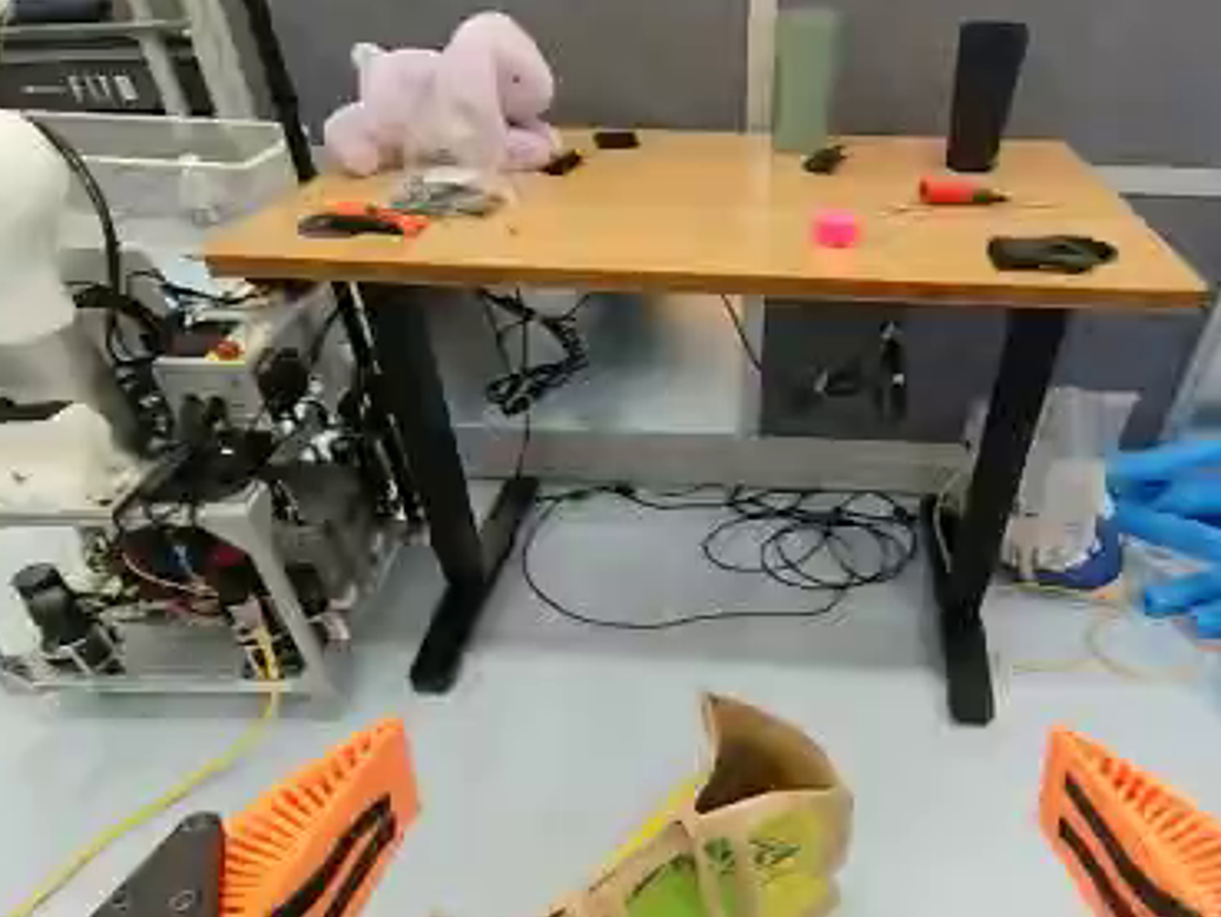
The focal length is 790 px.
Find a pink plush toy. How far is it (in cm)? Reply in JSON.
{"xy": [464, 107], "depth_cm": 97.6}
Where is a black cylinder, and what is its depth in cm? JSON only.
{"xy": [994, 48], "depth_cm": 101.1}
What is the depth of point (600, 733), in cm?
123.3
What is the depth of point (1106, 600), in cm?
148.0
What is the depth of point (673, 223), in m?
0.930
